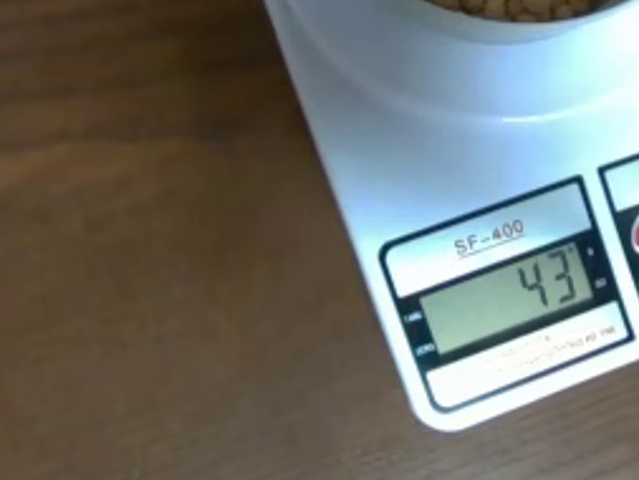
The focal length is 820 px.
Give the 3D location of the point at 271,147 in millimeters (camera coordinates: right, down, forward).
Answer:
(-14, -30, 277)

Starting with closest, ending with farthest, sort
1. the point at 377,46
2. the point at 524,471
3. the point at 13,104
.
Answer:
the point at 377,46, the point at 524,471, the point at 13,104

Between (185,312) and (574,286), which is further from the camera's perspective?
(185,312)

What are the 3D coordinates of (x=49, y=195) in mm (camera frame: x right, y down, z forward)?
(-81, -13, 280)

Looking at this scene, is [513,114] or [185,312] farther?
[185,312]

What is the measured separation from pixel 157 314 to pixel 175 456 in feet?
0.145

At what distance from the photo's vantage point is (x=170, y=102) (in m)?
0.281

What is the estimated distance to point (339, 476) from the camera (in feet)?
0.866

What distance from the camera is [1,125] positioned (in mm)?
284

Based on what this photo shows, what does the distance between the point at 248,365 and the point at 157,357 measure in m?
0.028

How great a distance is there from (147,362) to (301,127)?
88 mm

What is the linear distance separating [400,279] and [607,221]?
0.068m

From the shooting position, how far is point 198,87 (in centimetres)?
28.1

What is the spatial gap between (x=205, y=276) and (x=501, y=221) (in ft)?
0.312

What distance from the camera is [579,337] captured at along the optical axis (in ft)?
0.810

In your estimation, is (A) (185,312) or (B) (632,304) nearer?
(B) (632,304)

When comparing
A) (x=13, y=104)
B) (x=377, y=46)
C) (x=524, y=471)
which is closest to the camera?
(x=377, y=46)

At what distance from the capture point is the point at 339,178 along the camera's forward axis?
25.0 centimetres

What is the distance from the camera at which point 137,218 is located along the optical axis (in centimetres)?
27.7

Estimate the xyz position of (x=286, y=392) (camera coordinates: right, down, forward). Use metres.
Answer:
(-0.009, 0.048, 0.268)

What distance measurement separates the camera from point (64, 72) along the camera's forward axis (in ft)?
0.932

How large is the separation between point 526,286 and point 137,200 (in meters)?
0.125

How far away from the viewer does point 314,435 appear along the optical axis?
0.873ft
